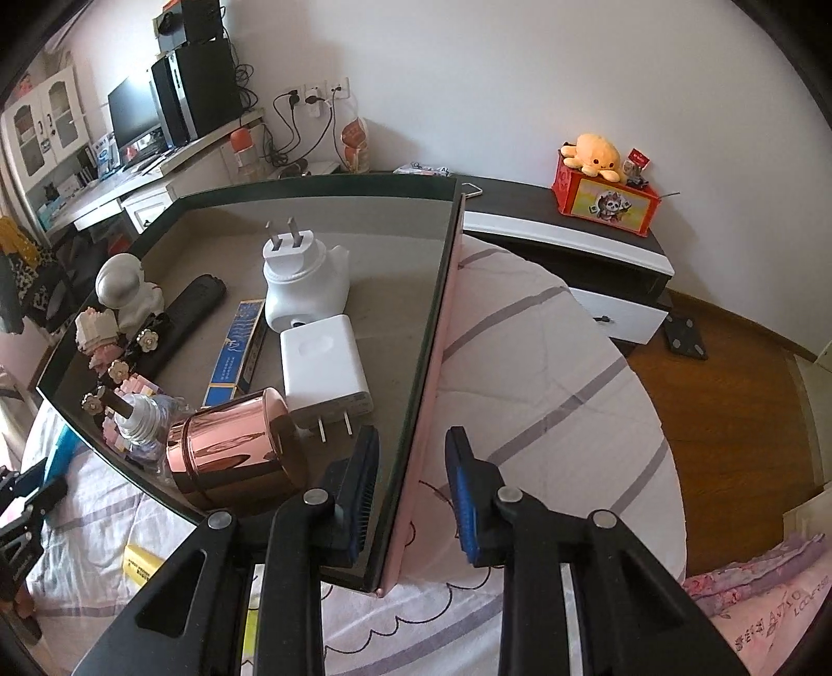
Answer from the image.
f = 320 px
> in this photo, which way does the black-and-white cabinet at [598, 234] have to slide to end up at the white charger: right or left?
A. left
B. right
A.
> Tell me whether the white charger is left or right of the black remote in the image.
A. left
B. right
B.
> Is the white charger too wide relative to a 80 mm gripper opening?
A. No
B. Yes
A.
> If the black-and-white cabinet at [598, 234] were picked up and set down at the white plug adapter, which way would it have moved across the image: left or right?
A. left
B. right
A.
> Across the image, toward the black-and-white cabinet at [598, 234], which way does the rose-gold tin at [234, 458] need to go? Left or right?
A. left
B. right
B.
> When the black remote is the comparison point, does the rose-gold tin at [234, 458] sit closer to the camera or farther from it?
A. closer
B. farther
A.
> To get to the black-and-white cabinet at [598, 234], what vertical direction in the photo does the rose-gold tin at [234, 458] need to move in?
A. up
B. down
A.
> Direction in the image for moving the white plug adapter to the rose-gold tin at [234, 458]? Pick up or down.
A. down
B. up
A.
